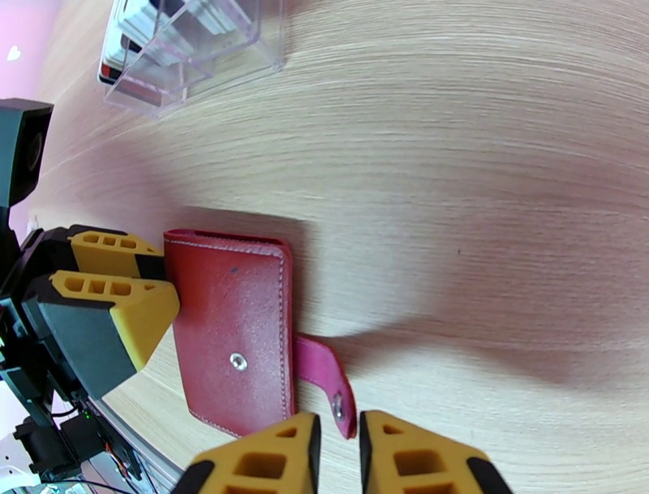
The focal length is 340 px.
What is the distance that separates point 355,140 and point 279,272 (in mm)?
55

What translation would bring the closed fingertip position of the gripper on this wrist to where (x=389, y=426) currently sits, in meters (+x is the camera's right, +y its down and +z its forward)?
(0.012, -0.006, -0.012)

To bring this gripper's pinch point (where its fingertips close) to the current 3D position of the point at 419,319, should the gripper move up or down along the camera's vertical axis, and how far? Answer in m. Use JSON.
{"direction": "up", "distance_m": 0.026}

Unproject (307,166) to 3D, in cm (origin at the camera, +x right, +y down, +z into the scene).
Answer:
(-1.1, -3.3, 12.7)

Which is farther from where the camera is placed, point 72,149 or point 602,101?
point 72,149

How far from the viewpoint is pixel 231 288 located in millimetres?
135

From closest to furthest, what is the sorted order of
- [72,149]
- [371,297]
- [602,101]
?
[602,101] → [371,297] → [72,149]

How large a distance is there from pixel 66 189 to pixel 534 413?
1.339 ft

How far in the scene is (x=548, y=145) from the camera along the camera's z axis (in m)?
0.09

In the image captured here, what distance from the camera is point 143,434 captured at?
0.26 m

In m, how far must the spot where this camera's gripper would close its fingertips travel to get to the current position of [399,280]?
0.05

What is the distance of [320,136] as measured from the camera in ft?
0.40

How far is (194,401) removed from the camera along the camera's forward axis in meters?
0.17

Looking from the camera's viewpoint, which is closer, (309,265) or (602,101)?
(602,101)

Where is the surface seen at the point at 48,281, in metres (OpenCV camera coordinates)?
(-0.124, 0.011, 0.104)

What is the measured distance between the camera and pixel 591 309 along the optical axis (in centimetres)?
8.7

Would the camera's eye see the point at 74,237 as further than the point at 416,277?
Yes

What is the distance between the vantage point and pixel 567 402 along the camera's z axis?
0.09 m

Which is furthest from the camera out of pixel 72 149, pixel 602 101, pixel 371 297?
pixel 72 149

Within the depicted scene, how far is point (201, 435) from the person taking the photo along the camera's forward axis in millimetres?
199

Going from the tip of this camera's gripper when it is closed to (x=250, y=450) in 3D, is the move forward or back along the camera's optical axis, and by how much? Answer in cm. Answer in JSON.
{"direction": "back", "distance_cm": 2.3}

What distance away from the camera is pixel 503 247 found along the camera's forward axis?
3.92 inches

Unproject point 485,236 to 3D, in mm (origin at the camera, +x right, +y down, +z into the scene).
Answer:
(48, -6, 102)

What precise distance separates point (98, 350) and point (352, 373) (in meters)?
0.11

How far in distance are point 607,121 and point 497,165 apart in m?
0.04

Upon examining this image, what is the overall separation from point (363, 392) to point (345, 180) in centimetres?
8.4

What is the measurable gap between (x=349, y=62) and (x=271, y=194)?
61mm
